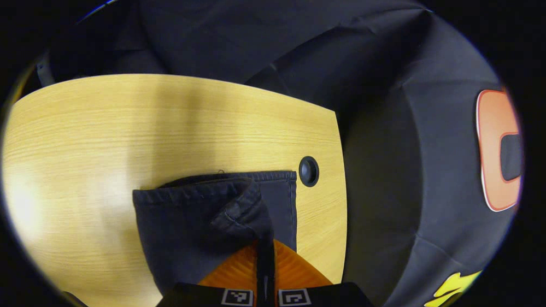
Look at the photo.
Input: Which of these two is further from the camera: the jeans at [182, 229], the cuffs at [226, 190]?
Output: The cuffs.
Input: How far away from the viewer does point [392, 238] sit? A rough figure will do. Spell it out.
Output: Twenty-seven centimetres.
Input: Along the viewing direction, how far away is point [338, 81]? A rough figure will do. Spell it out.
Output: Thirty-nine centimetres.
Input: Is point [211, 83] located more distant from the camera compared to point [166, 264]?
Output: Yep.
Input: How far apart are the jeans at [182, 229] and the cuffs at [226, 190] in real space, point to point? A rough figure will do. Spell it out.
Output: Seven centimetres.
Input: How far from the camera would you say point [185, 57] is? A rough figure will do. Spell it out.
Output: Fifty centimetres.
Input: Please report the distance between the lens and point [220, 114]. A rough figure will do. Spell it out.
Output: Twenty-one centimetres.
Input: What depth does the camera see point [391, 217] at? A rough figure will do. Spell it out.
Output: Twenty-nine centimetres.
